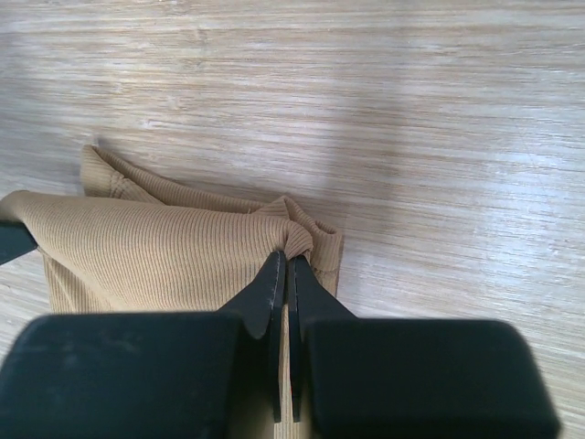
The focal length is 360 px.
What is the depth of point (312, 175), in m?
0.157
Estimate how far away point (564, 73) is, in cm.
11.5
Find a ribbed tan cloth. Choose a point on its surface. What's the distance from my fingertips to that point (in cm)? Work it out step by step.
Where the fingertips would meet: at (287, 262), depth ~ 14.9 cm
Ribbed tan cloth: at (149, 242), depth ~ 15.7 cm
Ahead = object depth - fingertip depth = 15.7 - 14.9 = 0.8 cm
Right of the fingertips ~ -6.1 cm
Down from the fingertips ~ -0.8 cm
Total distance = sqrt(ahead**2 + right**2 + down**2) = sqrt(0.8**2 + (-6.1)**2 + (-0.8)**2) = 6.2 cm
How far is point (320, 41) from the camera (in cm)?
13.7
